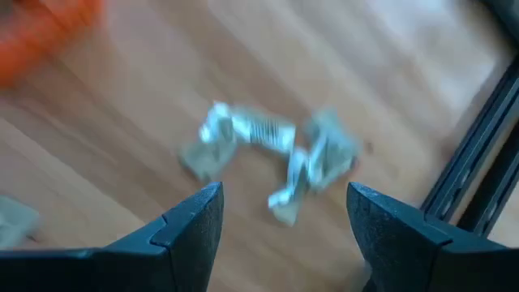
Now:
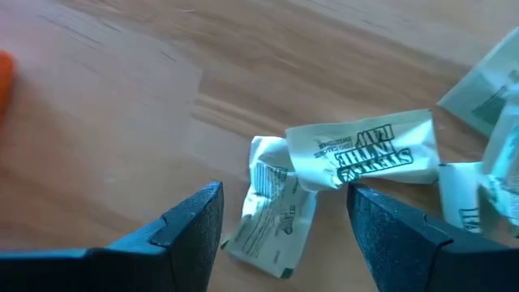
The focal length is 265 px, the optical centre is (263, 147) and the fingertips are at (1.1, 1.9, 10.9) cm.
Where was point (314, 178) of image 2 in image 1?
[240, 134]
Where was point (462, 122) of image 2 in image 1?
[304, 134]
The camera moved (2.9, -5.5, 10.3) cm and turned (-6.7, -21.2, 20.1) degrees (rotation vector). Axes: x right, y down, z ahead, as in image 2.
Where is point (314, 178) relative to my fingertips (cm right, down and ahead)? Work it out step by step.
In image 1: (240, 134)
Lens distortion: small
With the camera's turn undone = (240, 134) rotated by (6.7, 21.2, -20.1) degrees = (330, 93)
Disparity in y = 93 - 178 = -85 px
Pixels from centre = 93 - 147 = -54 px
Depth = (focal length * move down - pixels from centre * move ahead) / disparity = (265 * (-5.5) - (-54) * 10.3) / (-85) = (-1457.5 - (-556.2)) / (-85) = -901.3 / (-85) = 10.6 cm
Right of the camera = (x - centre x) * depth / focal length = (314 - 263) * 10.6 / 265 = 2.0 cm
Down from the camera = (y - centre y) * depth / focal length = (178 - 147) * 10.6 / 265 = 1.2 cm
Offset = (right, down, depth) - fingertips = (2.0, 1.2, 10.6) - (1.1, 1.9, 10.9) = (0.9, -0.7, -0.3) cm
Between the fingers? yes
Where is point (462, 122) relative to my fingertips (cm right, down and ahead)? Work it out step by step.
In image 1: (304, 134)
Lens distortion: too large to triangulate
Depth by eye ≈ 10.8 cm
Right of the camera = (x - centre x) * depth / focal length = (462 - 263) * 10.8 / 265 = 8.1 cm
Down from the camera = (y - centre y) * depth / focal length = (122 - 147) * 10.8 / 265 = -1.0 cm
Offset = (right, down, depth) - fingertips = (8.1, -1.0, 10.8) - (1.1, 1.9, 10.9) = (7.0, -2.9, -0.1) cm
Between the fingers? no
